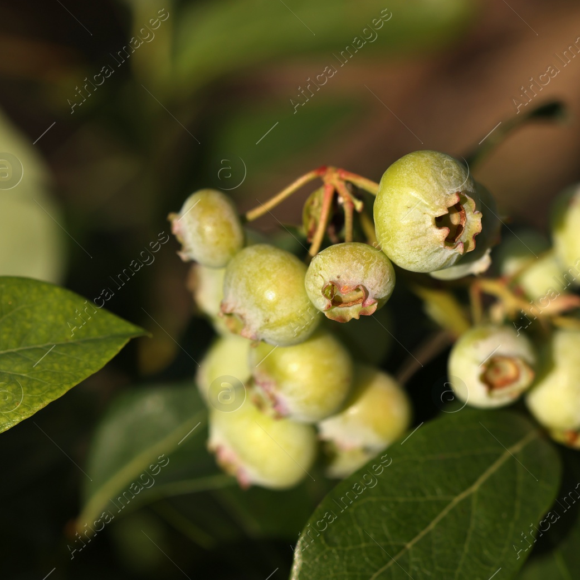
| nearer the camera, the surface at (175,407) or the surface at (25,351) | The surface at (25,351) |
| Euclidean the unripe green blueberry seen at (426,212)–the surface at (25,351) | 4 cm |
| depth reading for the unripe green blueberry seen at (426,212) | 8 cm |
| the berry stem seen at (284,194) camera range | 9 cm |
